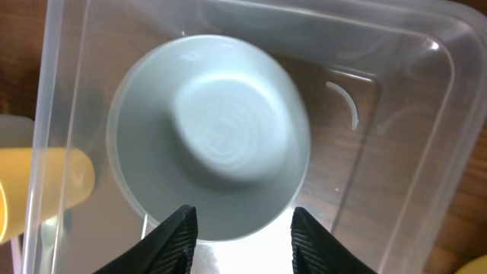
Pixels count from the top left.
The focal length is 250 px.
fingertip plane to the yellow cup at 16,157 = 99 millimeters.
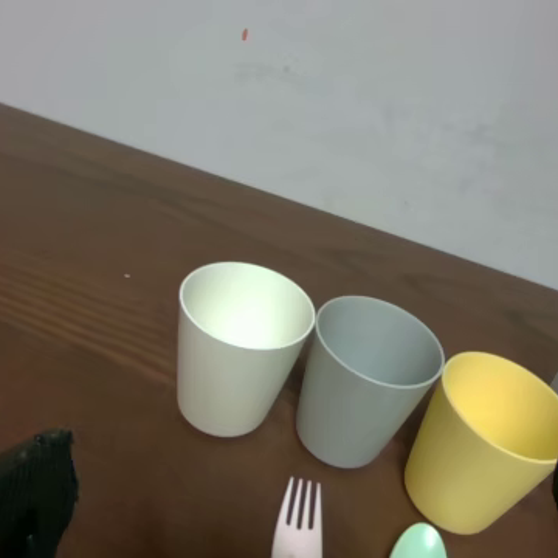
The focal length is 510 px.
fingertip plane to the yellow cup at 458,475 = 118 millimeters.
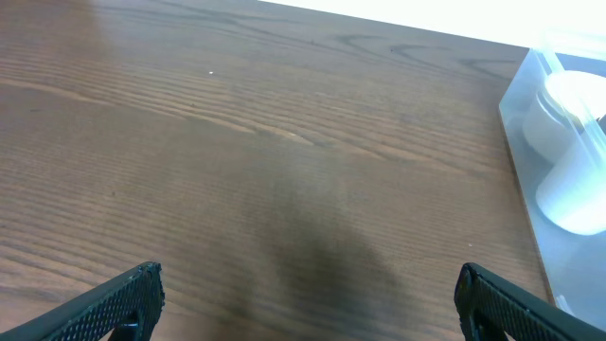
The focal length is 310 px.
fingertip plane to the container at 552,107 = 195 millimeters.
